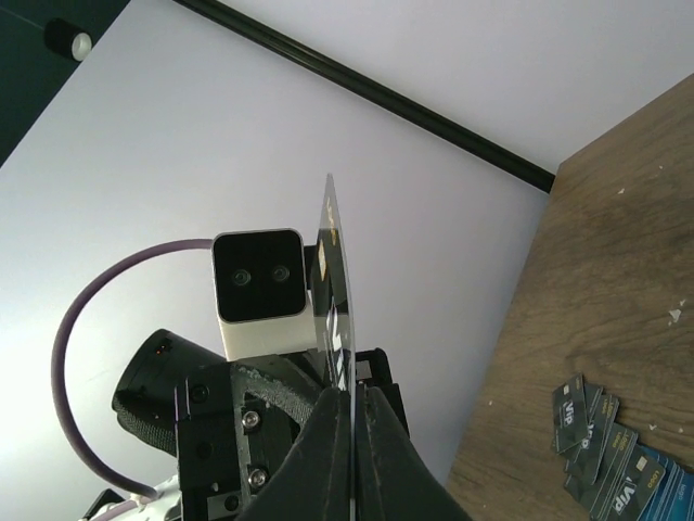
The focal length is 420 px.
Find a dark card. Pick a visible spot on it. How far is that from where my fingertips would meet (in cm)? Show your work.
Where the fingertips would meet: at (351, 413), depth ≈ 9.5 cm
Dark card: at (569, 411), depth ≈ 48.3 cm
Forward = object depth − fingertip depth = 48.3 − 9.5 = 38.8 cm
Right of the fingertips ≈ 25.8 cm
Down from the fingertips ≈ 14.0 cm
Distance = √(forward² + right² + down²) = √(38.8² + 25.8² + 14.0²) = 48.7 cm
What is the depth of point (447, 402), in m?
0.777
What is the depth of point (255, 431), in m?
0.165
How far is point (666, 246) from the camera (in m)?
0.466
